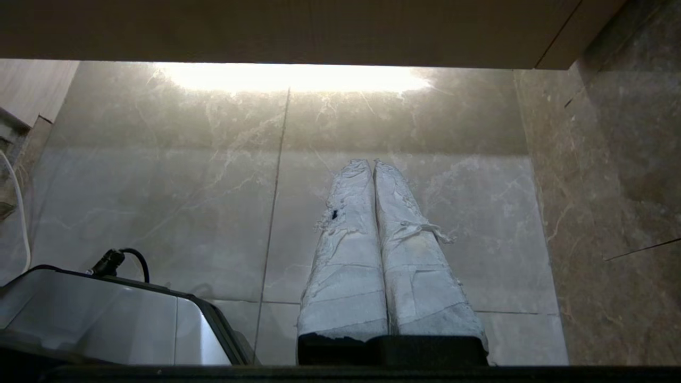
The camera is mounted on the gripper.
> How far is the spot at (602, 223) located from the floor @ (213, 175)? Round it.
~0.71 metres
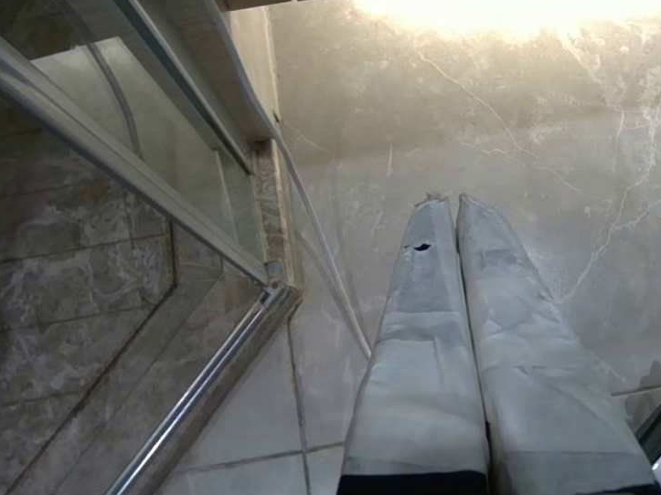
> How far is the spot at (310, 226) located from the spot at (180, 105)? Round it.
~0.22 metres
